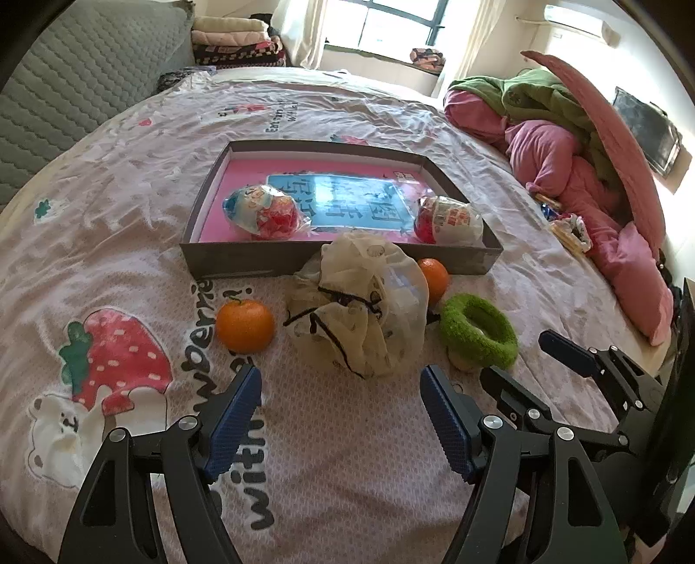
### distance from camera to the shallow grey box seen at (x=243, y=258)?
19.5 cm

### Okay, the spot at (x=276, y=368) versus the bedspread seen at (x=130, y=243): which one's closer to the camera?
the spot at (x=276, y=368)

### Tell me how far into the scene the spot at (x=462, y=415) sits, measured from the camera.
7.7 cm

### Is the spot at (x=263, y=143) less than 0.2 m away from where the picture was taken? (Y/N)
N

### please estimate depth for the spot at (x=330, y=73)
113.3 cm

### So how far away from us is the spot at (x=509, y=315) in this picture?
22.8 cm

